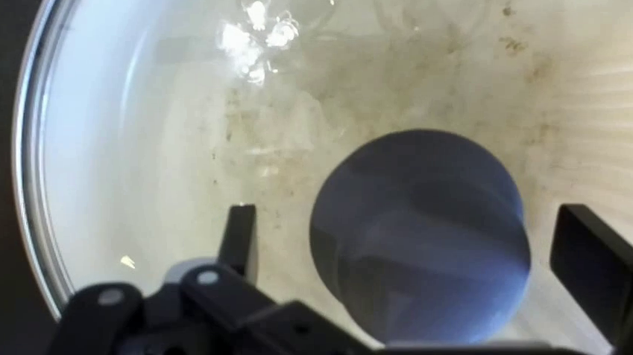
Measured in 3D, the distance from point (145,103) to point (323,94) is 80 millimeters.
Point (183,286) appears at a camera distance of 112 millimeters.
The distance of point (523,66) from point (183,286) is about 198 millimeters.
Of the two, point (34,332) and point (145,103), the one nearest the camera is point (145,103).
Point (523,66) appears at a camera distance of 250 millimeters.
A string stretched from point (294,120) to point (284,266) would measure 69 millimeters.
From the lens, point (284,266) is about 259 millimeters away.
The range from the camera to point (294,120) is 251 millimeters.
